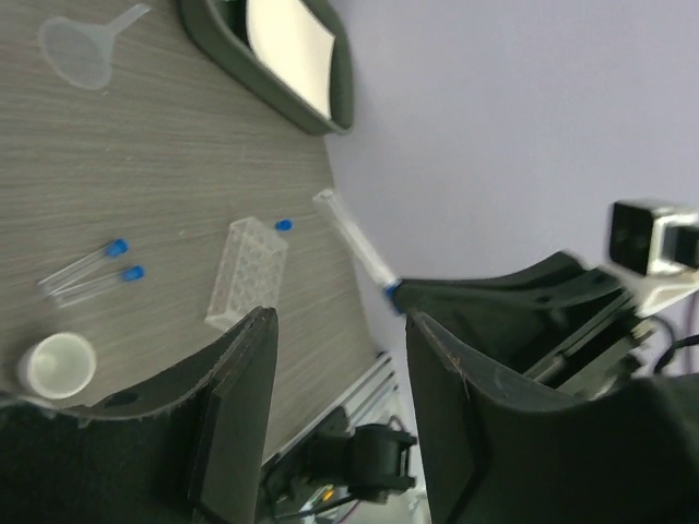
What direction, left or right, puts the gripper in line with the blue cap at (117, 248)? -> Left, that's it.
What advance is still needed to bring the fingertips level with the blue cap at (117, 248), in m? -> Approximately 0.181m.
